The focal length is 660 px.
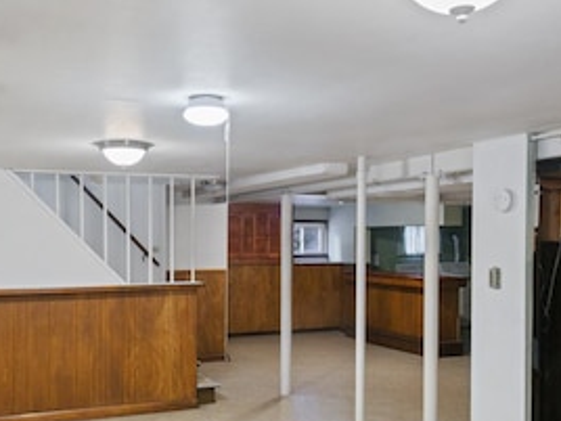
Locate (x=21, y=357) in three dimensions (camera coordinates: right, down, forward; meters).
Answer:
(-2.15, 1.21, 5.23)

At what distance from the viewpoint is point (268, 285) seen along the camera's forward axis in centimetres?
1029

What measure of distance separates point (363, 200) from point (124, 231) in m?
2.78

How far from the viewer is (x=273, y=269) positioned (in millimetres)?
10323

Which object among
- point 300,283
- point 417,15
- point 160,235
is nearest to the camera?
point 417,15

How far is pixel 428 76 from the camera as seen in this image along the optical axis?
2.57 m

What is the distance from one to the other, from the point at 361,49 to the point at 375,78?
1.25 ft

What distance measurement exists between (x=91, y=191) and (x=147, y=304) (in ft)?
4.17

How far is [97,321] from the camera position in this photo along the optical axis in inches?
219

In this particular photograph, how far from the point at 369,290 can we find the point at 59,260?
17.0 ft

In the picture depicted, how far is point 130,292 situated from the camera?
18.8 feet

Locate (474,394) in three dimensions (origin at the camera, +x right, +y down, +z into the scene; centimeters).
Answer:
(115, 111, 392)

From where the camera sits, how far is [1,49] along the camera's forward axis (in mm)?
2185

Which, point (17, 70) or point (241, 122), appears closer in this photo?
point (17, 70)

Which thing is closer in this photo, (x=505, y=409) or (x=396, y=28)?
(x=396, y=28)

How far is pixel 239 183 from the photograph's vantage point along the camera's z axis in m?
6.85

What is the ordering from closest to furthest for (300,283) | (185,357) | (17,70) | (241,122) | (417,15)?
(417,15) → (17,70) → (241,122) → (185,357) → (300,283)

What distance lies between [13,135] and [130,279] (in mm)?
2479

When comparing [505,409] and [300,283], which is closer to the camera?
[505,409]

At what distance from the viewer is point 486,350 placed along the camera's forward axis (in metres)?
3.84

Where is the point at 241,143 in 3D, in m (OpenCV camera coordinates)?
(-0.26, -0.41, 4.27)

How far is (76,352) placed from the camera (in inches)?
214

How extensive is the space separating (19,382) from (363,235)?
3.04 meters
